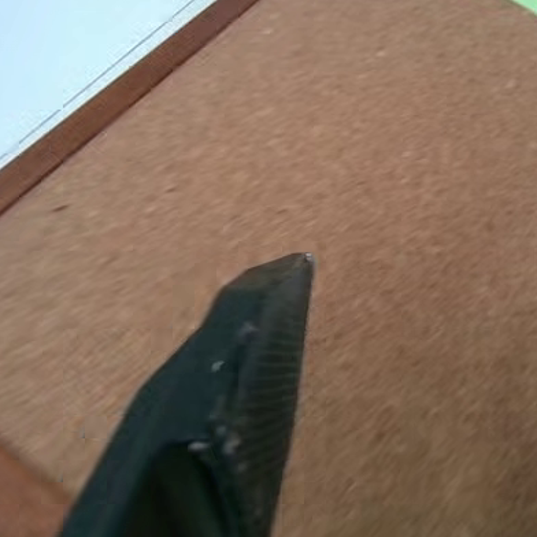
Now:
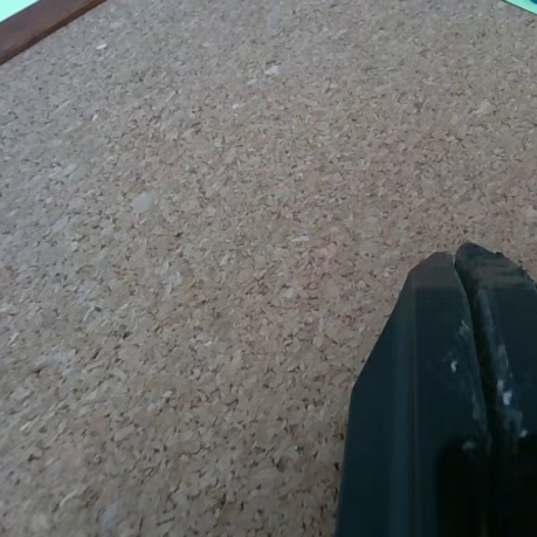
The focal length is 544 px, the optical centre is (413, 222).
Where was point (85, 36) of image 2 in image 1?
[255, 24]
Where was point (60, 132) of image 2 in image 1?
[257, 88]
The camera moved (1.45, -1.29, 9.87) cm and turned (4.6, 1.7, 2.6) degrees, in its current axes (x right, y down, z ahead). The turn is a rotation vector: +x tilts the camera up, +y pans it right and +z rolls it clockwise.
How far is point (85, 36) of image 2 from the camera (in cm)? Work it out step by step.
Match in image 1: (255, 24)
Lens distortion: too large to triangulate
Estimated depth ≈ 16.7 cm
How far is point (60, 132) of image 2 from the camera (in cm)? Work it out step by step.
Match in image 1: (257, 88)
Lens distortion: small
With the camera's turn undone = (257, 88) rotated by (-4.6, -1.7, -2.6) degrees = (237, 140)
Shift in x = 237 − 60 = 177 px
Pixels from centre = 237 − 413 = -176 px
Depth = (focal length × move right − pixels from centre × move ahead) / shift = (544 × 1.45 − (-176) × 9.87) / 177 = (788.8 − (-1737.12)) / 177 = 2525.92 / 177 = 14.3 cm
